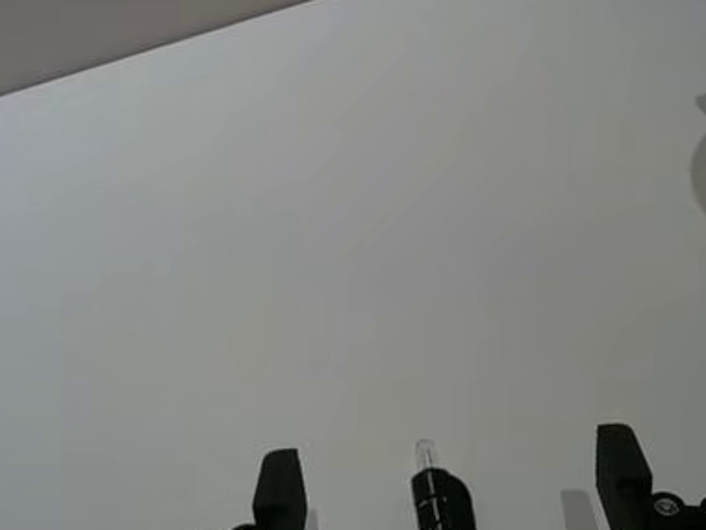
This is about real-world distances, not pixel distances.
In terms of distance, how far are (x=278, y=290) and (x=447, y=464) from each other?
3.27 inches

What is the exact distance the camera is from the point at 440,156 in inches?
11.44

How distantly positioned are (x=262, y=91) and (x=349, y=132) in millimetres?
48

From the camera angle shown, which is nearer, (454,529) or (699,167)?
(454,529)

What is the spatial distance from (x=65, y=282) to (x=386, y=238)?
0.11 metres

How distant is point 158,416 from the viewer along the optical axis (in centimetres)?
23.5

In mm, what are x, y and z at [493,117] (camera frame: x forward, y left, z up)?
(301, -59, 62)

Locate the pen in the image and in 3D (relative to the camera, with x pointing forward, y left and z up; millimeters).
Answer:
(436, 514), at (207, -24, -70)

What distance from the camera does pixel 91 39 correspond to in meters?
0.34

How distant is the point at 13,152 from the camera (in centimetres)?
30.5

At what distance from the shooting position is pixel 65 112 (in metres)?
0.32

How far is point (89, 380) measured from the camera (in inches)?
9.62

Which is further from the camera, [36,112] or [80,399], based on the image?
[36,112]

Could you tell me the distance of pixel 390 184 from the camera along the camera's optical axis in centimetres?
28.4

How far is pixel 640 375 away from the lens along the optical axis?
22.9 cm

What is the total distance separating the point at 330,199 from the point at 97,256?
0.09 m

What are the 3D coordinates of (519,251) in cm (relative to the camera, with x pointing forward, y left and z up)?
(26.1, -6.0, 0.5)
